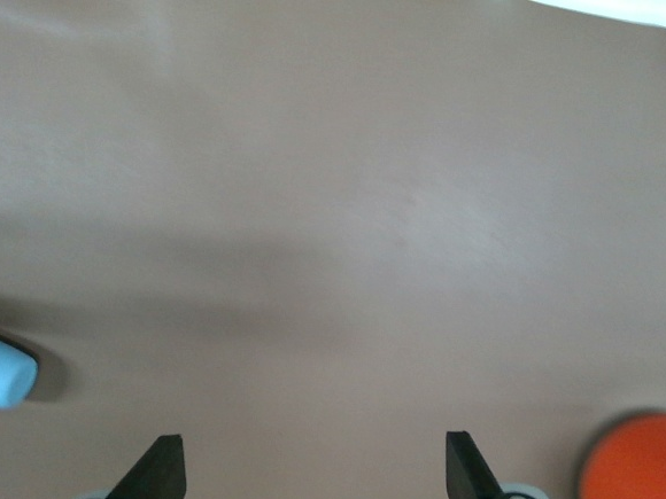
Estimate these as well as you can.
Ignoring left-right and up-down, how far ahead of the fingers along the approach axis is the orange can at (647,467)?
Approx. 25.5 cm.
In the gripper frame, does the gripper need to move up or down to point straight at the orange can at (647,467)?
You'd move down.
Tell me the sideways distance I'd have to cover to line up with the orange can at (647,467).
It's 31.4 cm right.
